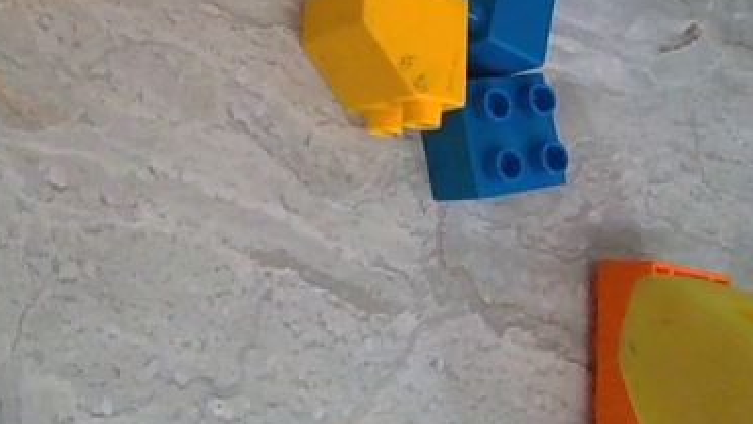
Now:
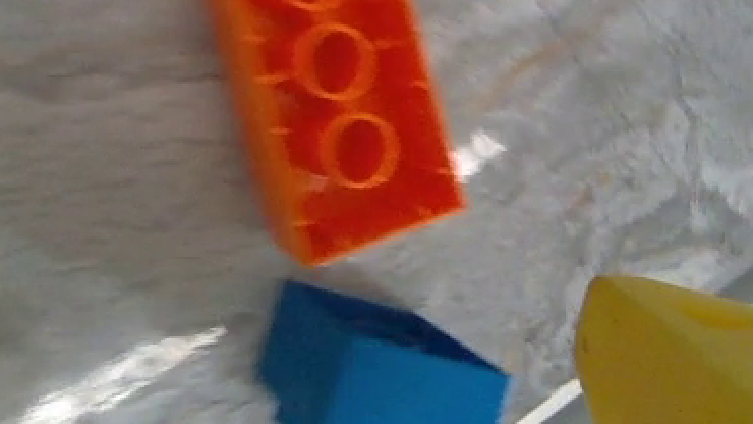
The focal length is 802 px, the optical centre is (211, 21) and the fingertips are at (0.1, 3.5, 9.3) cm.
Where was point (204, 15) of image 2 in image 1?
[586, 321]
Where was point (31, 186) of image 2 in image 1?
[473, 384]
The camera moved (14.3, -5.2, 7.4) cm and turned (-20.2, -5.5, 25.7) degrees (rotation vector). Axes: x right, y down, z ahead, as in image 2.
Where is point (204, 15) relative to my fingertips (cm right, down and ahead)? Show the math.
Same point in image 1: (586, 321)
Lens distortion: small
With the camera's turn undone = (586, 321) rotated by (20.2, 5.5, -25.7) degrees = (704, -168)
Parallax in x = 704 - 204 = 500 px
Pixels from centre = 704 - 211 = 493 px
Depth = (focal length * move right - pixels from centre * move ahead) / parallax = (802 * 14.3 - 493 * 7.4) / 500 = (11468.6 - 3648.2) / 500 = 7820.4 / 500 = 15.6 cm
Right of the camera = (x - centre x) * depth / focal length = (204 - 211) * 15.6 / 802 = -0.1 cm
Down from the camera = (y - centre y) * depth / focal length = (15 - 21) * 15.6 / 802 = -0.1 cm
From the fingertips = (right, down, depth) - fingertips = (-0.1, -0.1, 15.6) - (0.1, 3.5, 9.3) = (-0.2, -3.6, 6.3) cm
Between the fingers? no
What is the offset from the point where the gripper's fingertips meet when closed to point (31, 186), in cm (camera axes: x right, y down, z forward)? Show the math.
Same point in image 1: (473, 384)
Lens distortion: small
With the camera's turn undone = (473, 384) rotated by (20.2, 5.5, -25.7) degrees = (609, -62)
Parallax in x = 609 - 31 = 578 px
Pixels from centre = 609 - 211 = 398 px
Depth = (focal length * move right - pixels from centre * move ahead) / parallax = (802 * 14.3 - 398 * 7.4) / 578 = (11468.6 - 2945.2) / 578 = 8523.4 / 578 = 14.7 cm
Right of the camera = (x - centre x) * depth / focal length = (31 - 211) * 14.7 / 802 = -3.3 cm
Down from the camera = (y - centre y) * depth / focal length = (186 - 21) * 14.7 / 802 = 3.0 cm
From the fingertips = (right, down, depth) - fingertips = (-3.3, 3.0, 14.7) - (0.1, 3.5, 9.3) = (-3.4, -0.5, 5.4) cm
Between the fingers? no
